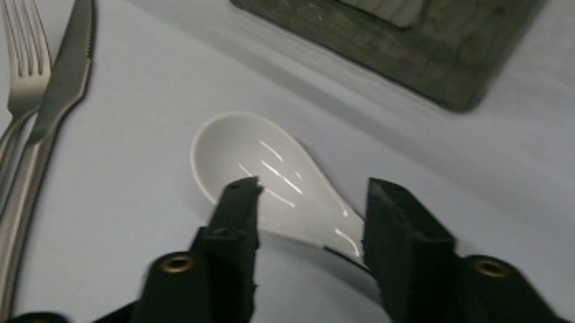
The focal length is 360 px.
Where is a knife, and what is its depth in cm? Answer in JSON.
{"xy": [67, 62], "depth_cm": 19.7}
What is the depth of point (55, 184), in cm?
16.8
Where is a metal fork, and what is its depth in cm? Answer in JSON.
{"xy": [17, 72], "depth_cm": 19.9}
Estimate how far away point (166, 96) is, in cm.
18.1
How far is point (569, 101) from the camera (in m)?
0.15
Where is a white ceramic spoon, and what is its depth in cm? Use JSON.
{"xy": [257, 161], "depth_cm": 15.2}
